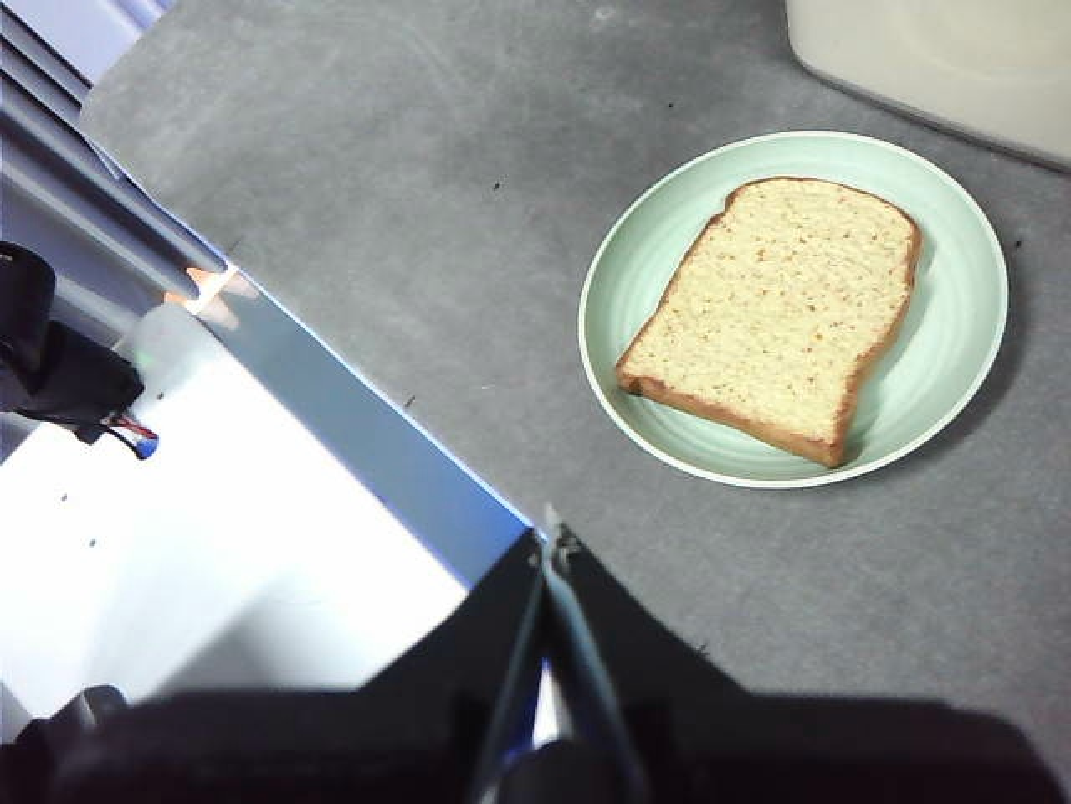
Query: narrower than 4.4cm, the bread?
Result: No
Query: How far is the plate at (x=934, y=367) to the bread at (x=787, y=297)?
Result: 7.3cm
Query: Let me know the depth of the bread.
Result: 36.7cm
